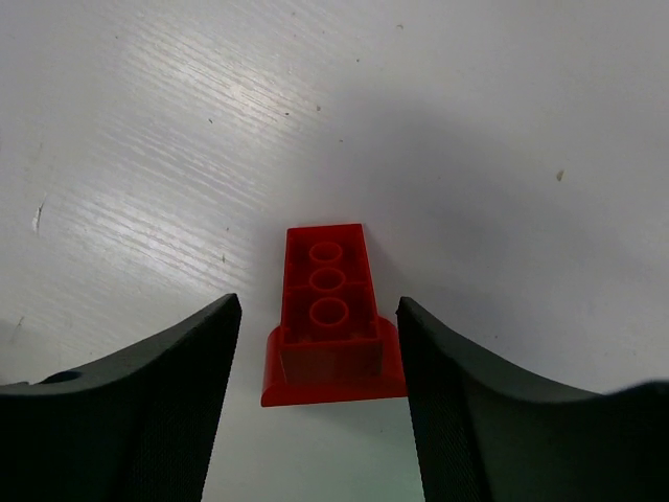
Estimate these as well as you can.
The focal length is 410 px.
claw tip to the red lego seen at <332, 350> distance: 2.9 cm
